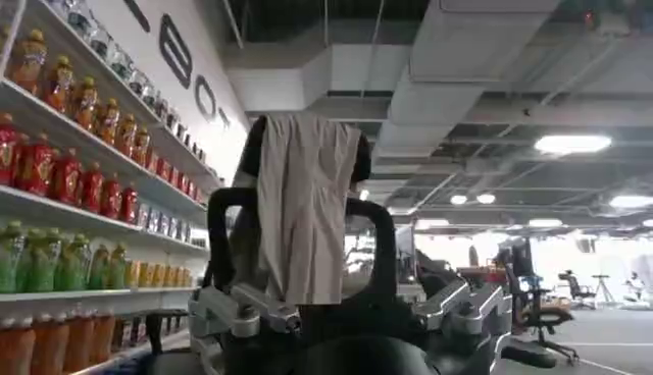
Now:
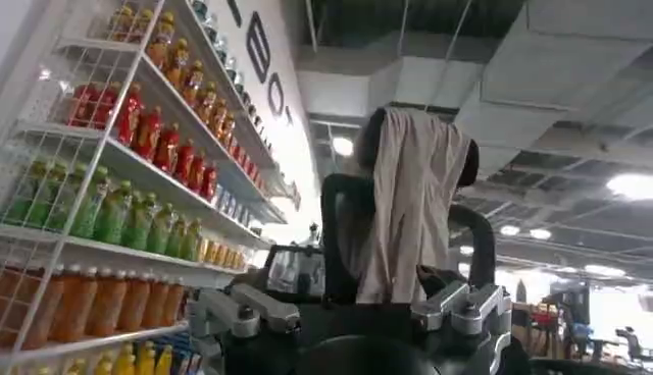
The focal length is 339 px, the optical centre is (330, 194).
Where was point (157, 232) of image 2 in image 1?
[68, 268]
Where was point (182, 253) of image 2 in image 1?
[107, 283]
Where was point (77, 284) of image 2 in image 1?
out of view
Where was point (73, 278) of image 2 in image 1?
out of view
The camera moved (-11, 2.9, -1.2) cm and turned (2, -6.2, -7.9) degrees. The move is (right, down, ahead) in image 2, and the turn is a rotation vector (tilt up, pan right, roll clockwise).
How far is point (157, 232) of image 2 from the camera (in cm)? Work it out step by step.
In image 1: (68, 268)
Lens distortion: small
With the camera's turn undone = (68, 268) rotated by (-2, 6.2, 7.9) degrees = (113, 243)
Shift in x = 113 − 157 = -44 px
Pixels from centre = 113 − 330 = -217 px
Depth = (focal length × move right − pixels from centre × move ahead) ÷ shift = (339 × (-11) − (-217) × (-1.2)) ÷ (-44) = (-3729 − 260.4) ÷ (-44) = -3989.4 ÷ (-44) = 90.7 cm
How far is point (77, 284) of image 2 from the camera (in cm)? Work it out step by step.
In image 1: out of view, so can't triangulate
Depth ≈ 68.5 cm
